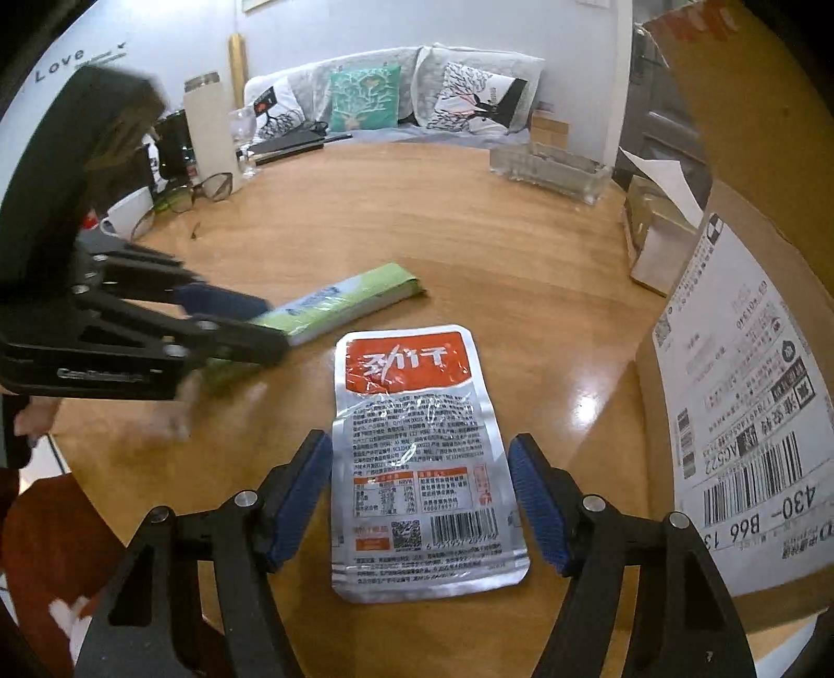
Relative to the camera, where is the orange label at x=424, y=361? Axes are x right, y down, z forward; units are centimeters.
(0.4, 0.3, 15.1)

